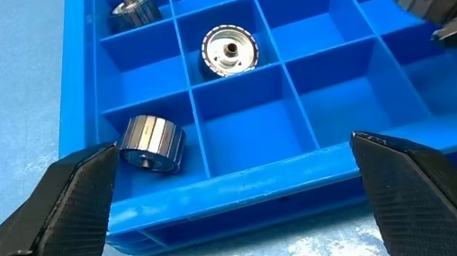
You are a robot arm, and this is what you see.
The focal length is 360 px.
How wide do my fingers need to spread to hold the shiny ribbed silver metal roller at 152,145 in centimeters?
3.4 cm.
